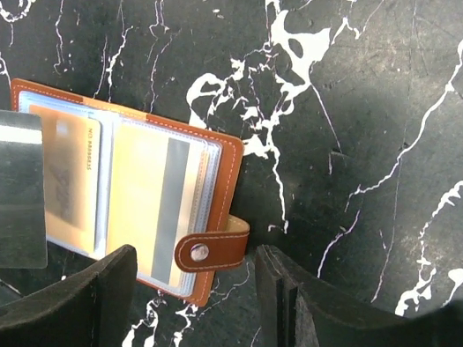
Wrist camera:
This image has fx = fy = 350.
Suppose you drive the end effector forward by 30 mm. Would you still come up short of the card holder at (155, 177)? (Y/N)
Y

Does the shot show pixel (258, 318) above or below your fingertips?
In the shot, pixel (258, 318) is below the fingertips.

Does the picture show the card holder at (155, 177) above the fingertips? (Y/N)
Y.

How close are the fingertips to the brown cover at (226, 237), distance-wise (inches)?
Approximately 1.1 in.

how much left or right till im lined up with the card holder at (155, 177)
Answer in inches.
Just about 0.9 in to the left.

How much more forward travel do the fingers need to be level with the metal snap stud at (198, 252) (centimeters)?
Roughly 1.0 cm.

